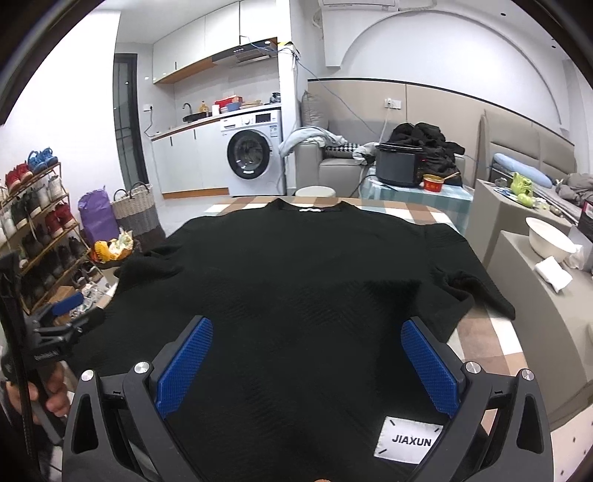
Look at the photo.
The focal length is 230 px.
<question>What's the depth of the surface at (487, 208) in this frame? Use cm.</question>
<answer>Approximately 72cm</answer>
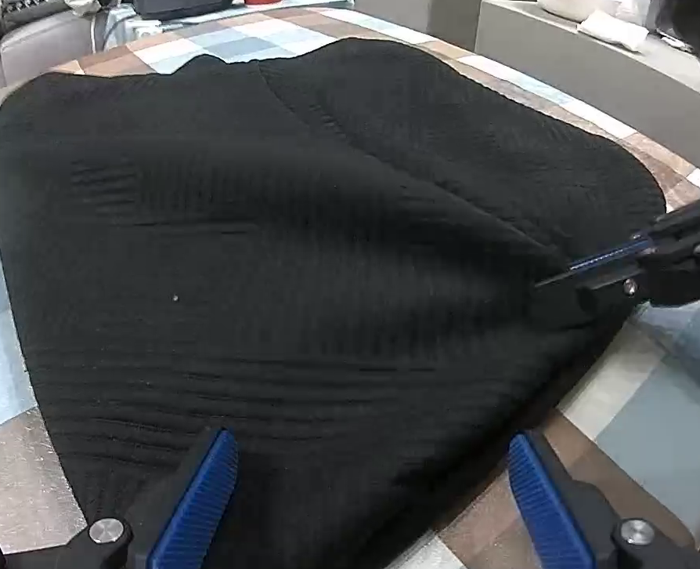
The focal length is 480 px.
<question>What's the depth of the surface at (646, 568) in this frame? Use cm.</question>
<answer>Approximately 6cm</answer>
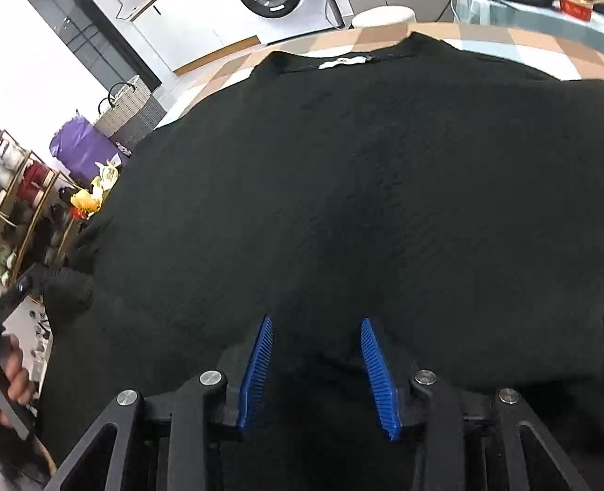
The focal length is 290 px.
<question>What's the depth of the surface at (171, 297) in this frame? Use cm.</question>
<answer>Approximately 20cm</answer>
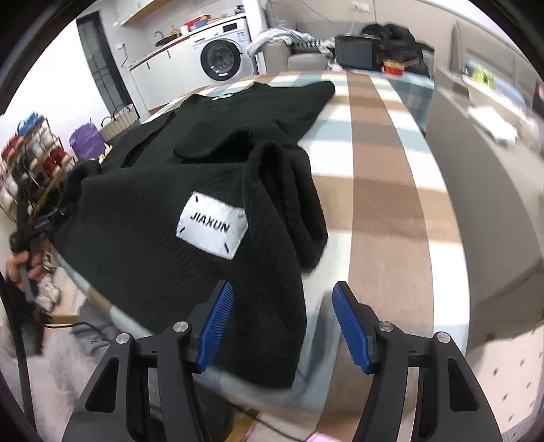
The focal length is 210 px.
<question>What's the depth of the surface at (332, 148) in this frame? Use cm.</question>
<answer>Approximately 23cm</answer>
